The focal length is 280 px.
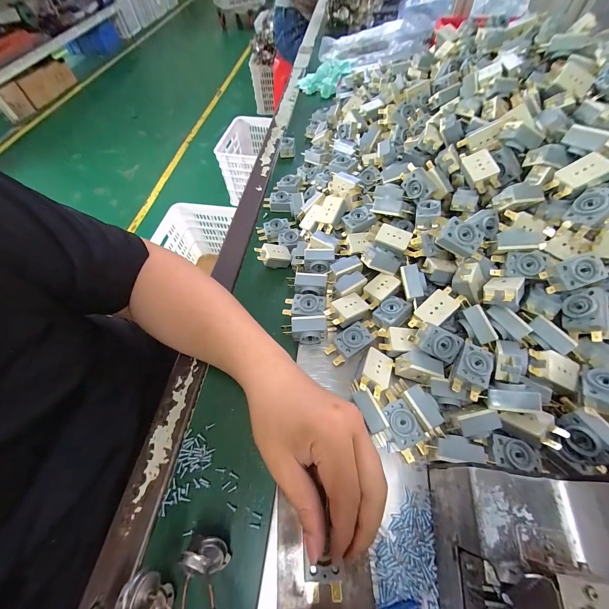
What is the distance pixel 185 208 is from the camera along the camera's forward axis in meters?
1.202

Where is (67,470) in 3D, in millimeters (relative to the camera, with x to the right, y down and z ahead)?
(-197, 139, 232)

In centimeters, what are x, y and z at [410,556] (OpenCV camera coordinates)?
(8.0, 19.1, 21.0)

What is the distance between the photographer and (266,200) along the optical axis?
17.99 inches

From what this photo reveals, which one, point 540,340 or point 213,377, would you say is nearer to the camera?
point 540,340

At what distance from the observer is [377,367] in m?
0.264

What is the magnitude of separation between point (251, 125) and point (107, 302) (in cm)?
170.6

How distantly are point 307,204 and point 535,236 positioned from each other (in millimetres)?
268

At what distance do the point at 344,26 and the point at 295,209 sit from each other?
0.887 m

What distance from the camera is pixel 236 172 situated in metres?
1.496

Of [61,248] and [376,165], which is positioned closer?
[61,248]

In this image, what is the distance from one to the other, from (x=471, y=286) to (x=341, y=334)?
0.134 m

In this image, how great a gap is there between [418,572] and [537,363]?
0.195 m

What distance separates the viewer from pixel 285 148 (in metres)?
0.531

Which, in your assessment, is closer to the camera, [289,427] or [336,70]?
[289,427]

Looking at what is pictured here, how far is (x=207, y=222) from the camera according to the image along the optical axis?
4.150ft

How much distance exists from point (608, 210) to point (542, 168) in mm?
75

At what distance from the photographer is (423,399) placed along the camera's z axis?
252 millimetres

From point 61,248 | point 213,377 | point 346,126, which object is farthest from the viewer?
point 346,126

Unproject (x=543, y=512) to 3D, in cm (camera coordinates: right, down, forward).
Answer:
(14.0, 12.1, 16.2)

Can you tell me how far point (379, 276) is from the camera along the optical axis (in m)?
0.323

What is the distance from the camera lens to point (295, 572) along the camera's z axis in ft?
0.624

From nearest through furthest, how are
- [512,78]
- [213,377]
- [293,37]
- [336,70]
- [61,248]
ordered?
[61,248] → [213,377] → [512,78] → [336,70] → [293,37]
